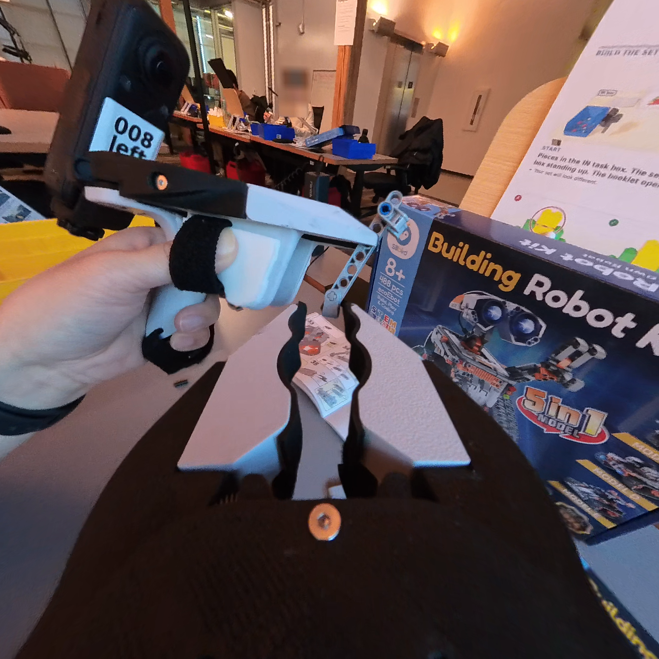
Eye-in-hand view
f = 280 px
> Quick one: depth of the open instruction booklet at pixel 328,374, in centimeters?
36.6 centimeters.
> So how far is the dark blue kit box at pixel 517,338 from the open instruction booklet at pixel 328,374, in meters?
0.214 meters.
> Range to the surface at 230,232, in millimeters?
136 millimeters.
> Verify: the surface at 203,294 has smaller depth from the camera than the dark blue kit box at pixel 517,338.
Yes.
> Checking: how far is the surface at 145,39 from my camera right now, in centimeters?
14.3 centimeters.
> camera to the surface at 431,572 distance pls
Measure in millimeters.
44 millimeters.
